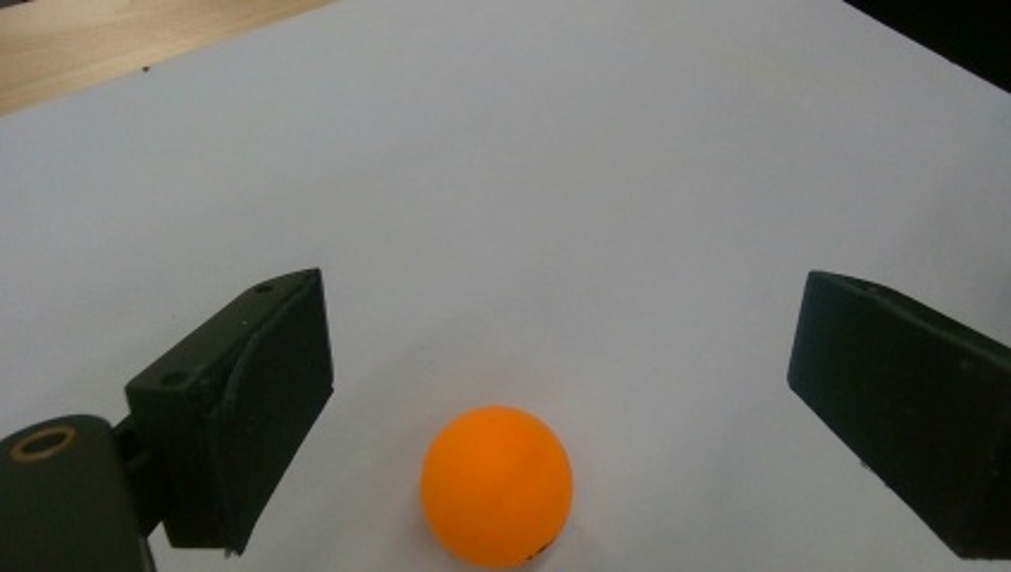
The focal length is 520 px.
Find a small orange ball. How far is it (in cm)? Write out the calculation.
Position in the image: (497, 485)
Endpoints: (420, 487), (573, 487)
Apparent size = 573 − 420 = 153 px
Real size ≈ 3.9 cm
Depth = focal length × real size ÷ apparent size = 520 × 3.9 ÷ 153 = 13.3 cm
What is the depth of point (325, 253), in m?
0.190
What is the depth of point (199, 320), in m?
0.169
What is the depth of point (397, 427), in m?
0.161
